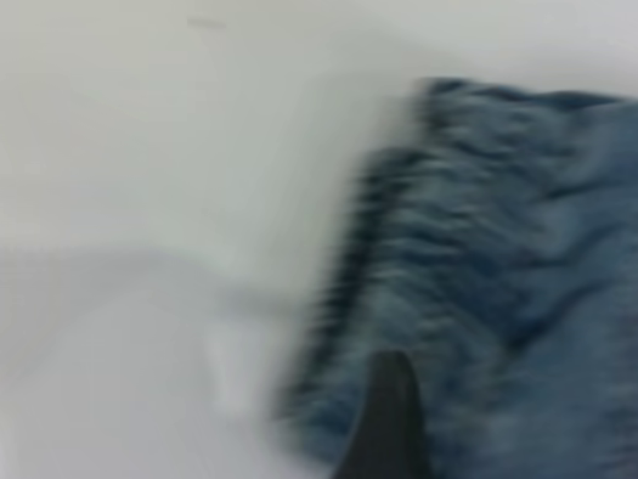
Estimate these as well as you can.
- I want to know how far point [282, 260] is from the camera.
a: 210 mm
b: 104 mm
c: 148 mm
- a
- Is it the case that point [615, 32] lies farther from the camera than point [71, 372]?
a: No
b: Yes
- b
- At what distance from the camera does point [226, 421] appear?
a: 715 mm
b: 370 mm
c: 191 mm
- c
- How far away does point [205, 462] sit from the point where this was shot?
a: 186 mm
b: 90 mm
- a
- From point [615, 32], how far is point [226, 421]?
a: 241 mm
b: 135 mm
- a
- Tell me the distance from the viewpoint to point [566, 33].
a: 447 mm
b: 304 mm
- b
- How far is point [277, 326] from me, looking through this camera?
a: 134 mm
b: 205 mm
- b
